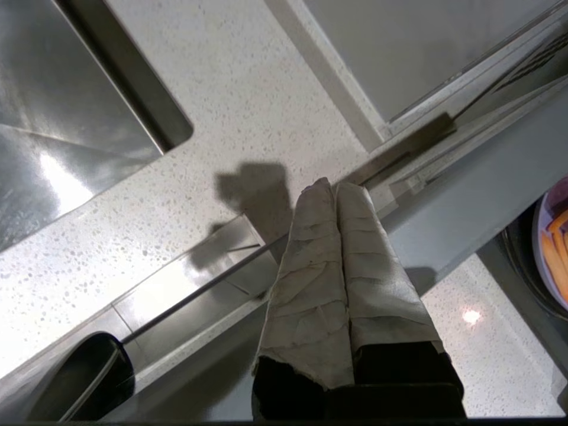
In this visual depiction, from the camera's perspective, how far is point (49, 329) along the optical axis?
0.378 meters

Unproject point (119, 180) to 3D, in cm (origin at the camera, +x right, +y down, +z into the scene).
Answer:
(-17.1, -3.4, 40.7)

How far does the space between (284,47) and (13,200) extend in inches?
12.97

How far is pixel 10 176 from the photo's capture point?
383mm

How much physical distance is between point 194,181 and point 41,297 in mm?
187

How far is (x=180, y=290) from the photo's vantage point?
1.336 feet

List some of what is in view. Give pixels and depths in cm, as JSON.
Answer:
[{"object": "steel sink", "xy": [6, 118], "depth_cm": 39.0}]

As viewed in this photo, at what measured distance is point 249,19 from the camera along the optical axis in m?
0.455

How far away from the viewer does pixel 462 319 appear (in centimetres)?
47.8

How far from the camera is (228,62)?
44.7 cm

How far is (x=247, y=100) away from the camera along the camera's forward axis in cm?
44.6

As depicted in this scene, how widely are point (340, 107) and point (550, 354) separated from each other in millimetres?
432

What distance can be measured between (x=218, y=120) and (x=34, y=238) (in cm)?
22.3

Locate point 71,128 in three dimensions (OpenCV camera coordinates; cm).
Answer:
(-21.3, -8.5, 39.3)

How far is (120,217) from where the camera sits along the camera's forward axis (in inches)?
16.04
